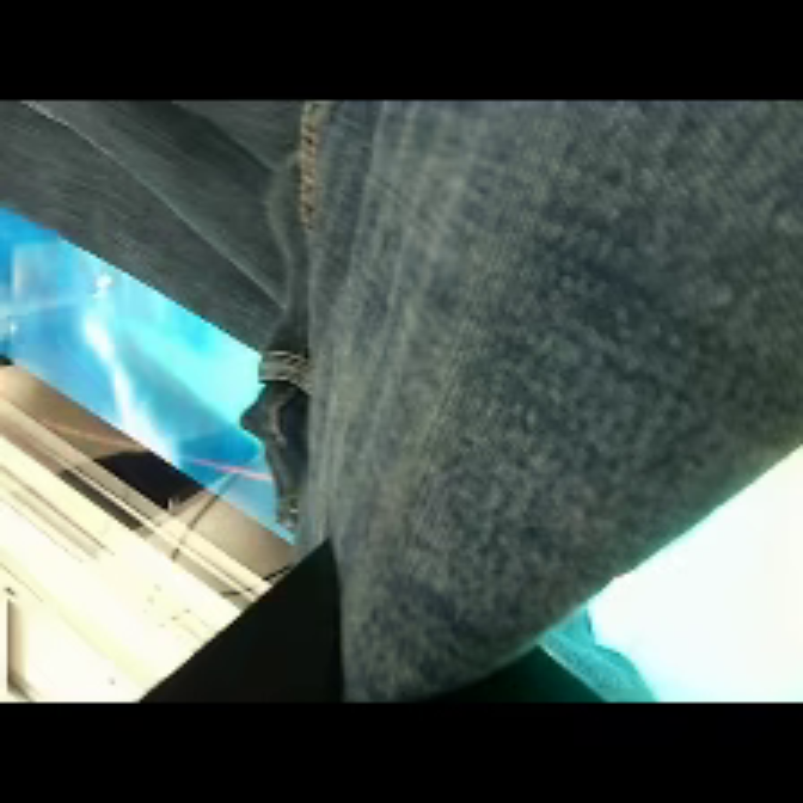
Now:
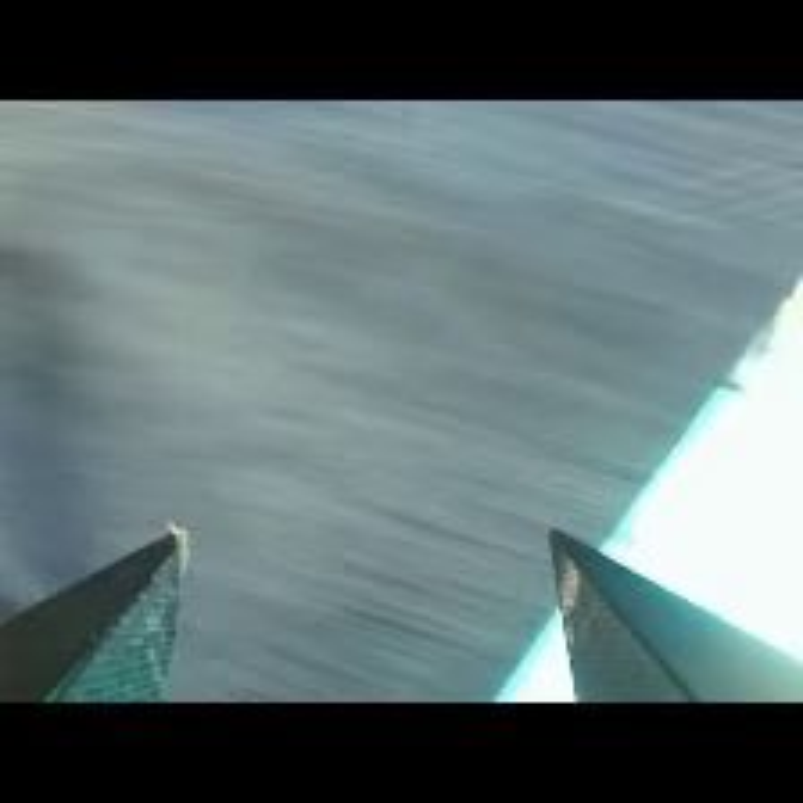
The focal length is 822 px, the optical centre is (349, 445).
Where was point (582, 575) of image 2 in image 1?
on the gripper
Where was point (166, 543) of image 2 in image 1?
on the gripper
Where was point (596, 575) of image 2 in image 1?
on the gripper
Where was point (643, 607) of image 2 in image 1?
on the gripper
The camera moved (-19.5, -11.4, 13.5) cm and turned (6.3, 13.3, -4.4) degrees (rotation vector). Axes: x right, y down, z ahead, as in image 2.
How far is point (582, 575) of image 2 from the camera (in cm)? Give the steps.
Same point in image 1: it moves with the camera, so can't triangulate
Estimated depth ≈ 16.6 cm
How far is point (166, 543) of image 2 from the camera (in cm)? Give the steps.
Same point in image 1: it moves with the camera, so can't triangulate
Estimated depth ≈ 19.1 cm
